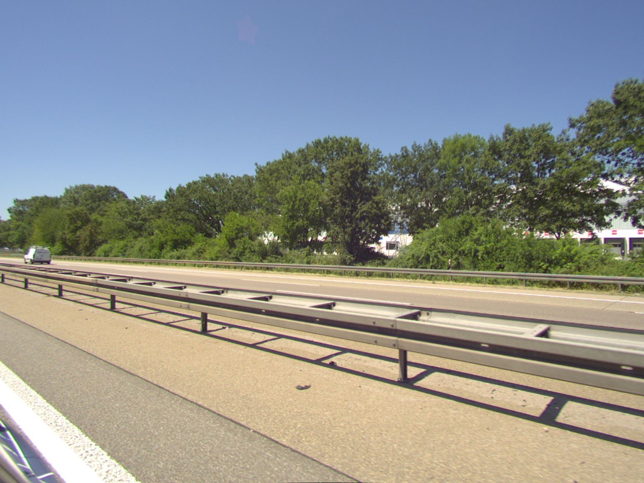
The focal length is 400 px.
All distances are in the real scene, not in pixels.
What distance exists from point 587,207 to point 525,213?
5.50 m

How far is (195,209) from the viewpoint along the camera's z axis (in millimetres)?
70295

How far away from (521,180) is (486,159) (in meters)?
3.37

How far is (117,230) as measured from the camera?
75122mm

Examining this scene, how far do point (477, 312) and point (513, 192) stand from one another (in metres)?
31.9

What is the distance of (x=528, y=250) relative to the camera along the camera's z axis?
870 inches

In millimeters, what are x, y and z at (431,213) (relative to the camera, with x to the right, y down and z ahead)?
(12101, -3006, 44158)

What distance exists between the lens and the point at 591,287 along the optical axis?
18.5 metres

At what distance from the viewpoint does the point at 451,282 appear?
2458 cm

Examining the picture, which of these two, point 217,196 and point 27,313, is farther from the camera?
point 217,196

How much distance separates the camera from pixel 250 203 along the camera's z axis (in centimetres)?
6583

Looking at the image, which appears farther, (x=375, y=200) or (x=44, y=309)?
(x=375, y=200)

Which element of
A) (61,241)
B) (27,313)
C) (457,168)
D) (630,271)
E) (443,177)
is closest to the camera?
(27,313)

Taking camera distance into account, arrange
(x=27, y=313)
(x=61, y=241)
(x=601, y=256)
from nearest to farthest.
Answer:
(x=27, y=313), (x=601, y=256), (x=61, y=241)

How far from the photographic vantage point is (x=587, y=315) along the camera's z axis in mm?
10126

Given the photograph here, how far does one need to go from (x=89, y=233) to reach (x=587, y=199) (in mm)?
72432

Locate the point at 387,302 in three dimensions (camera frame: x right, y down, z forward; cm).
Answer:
(200, 182, 1224)

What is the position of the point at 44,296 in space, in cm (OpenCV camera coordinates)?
(-875, 168, 1291)

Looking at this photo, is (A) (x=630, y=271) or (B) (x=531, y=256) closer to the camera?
(A) (x=630, y=271)

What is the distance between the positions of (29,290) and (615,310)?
19.3 meters

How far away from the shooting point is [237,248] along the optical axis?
41.1 metres

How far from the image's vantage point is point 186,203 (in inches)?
2529

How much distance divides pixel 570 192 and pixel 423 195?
13.3m
